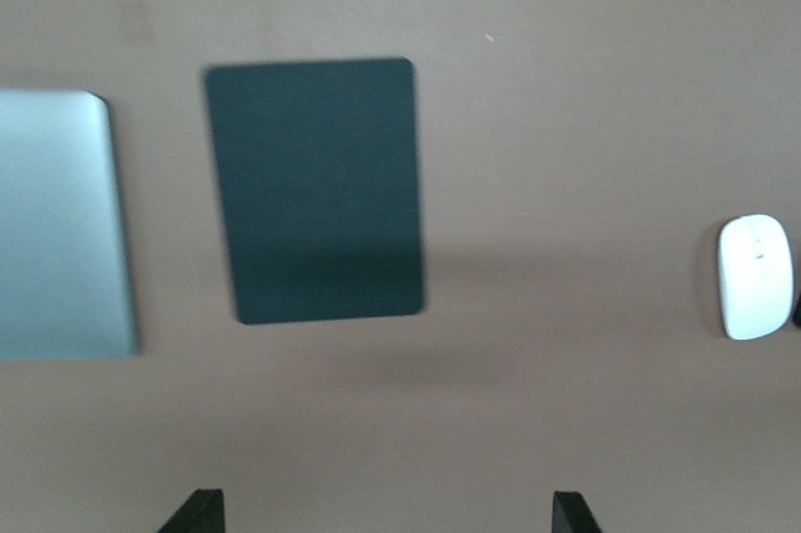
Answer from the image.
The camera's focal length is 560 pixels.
[request] To touch the white mouse at (755, 258) and then the silver laptop at (45, 281), should the gripper travel to the right or left?
[reply] left
[request] From which side should air be blown at the white mouse at (755, 258) to move it toward the photo's middle, right or left?
[reply] right
[request] Which vertical edge of the picture, right or left, is nearest to the silver laptop at (45, 281)?
[reply] left
